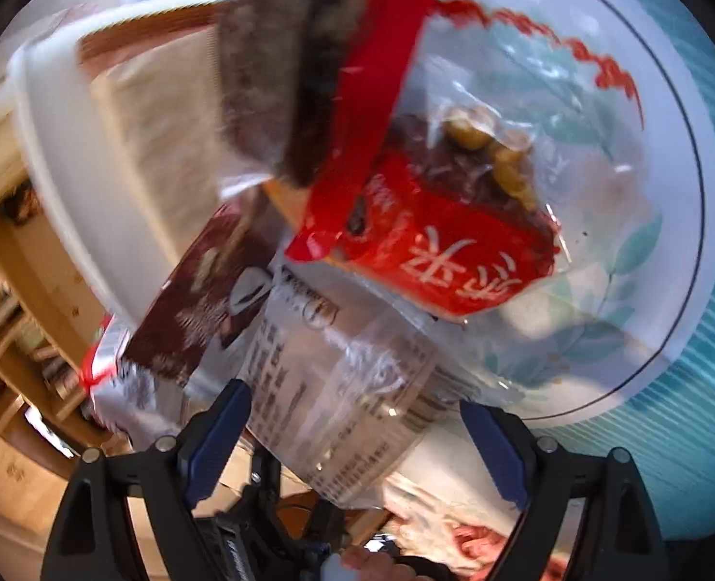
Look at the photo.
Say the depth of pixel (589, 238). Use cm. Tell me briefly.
Depth: 5.5cm.
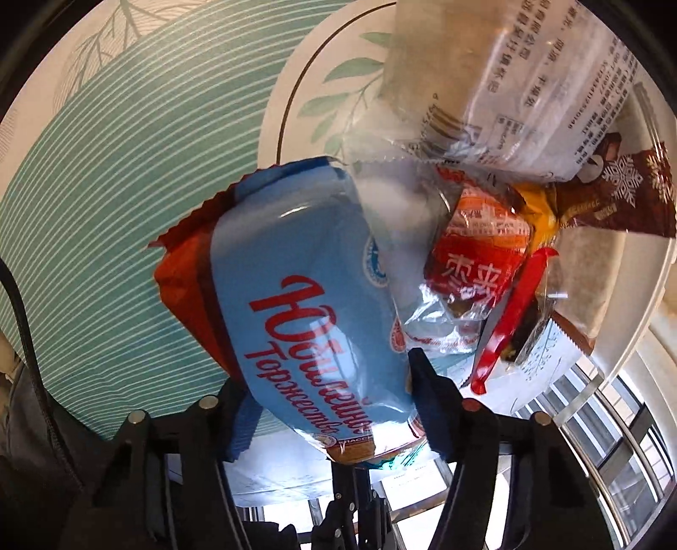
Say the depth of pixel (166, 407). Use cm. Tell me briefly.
Depth: 12.8cm.
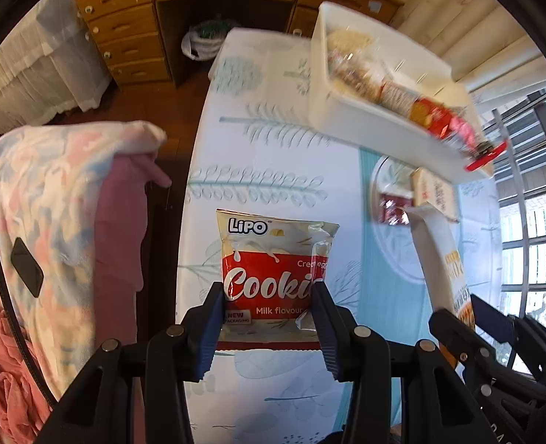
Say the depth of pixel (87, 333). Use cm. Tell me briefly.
Depth: 27.9cm.
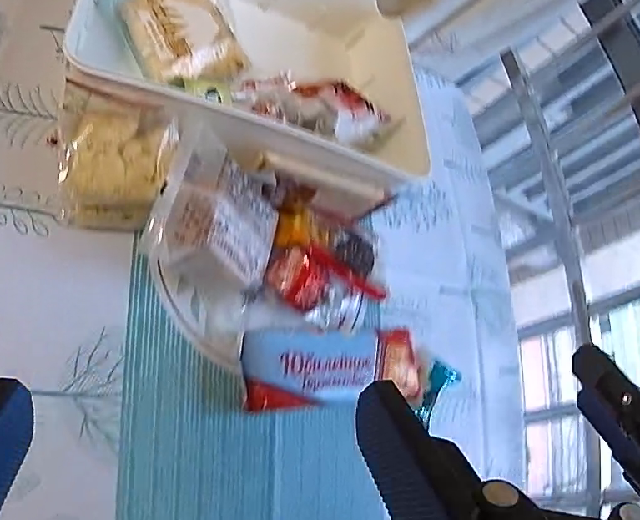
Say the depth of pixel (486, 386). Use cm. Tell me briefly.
Depth: 53.7cm.
